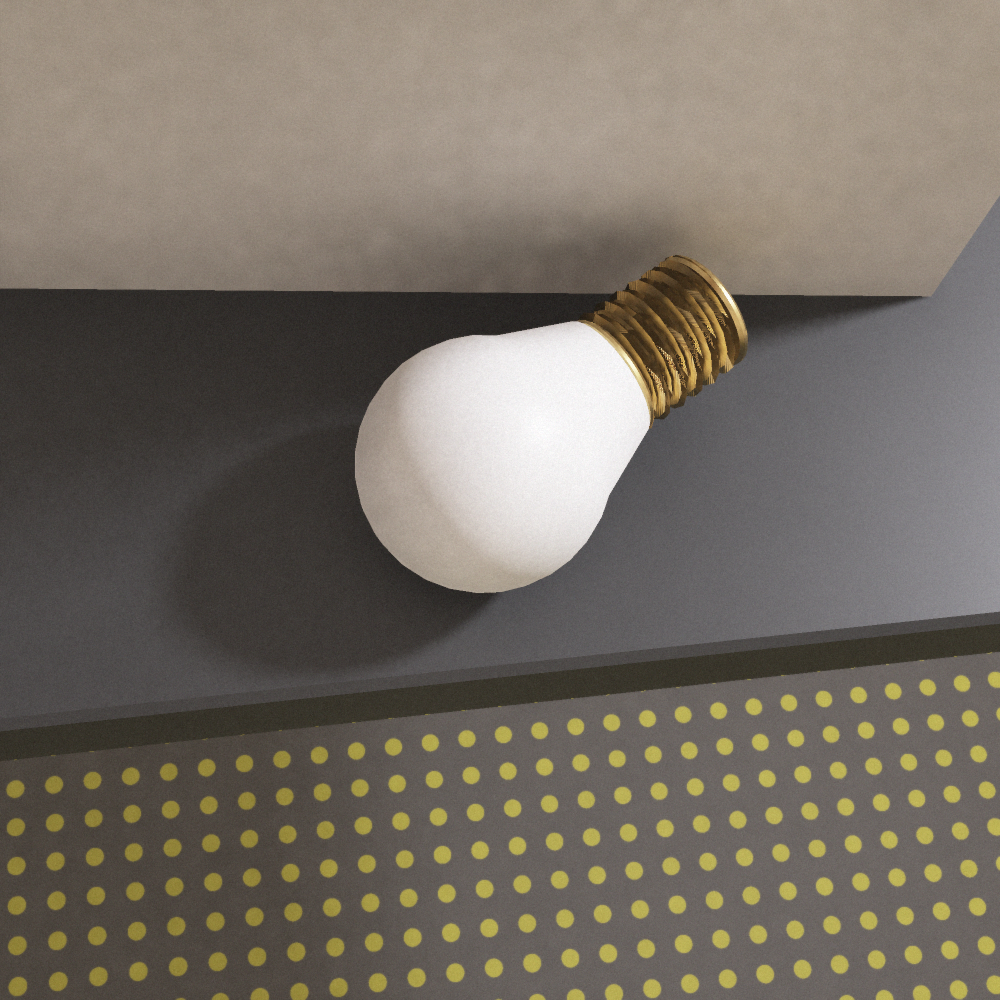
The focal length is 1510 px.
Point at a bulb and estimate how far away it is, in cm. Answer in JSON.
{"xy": [534, 428], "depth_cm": 26.1}
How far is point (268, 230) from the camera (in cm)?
29.7
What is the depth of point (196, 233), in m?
0.298
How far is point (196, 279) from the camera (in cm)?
31.5
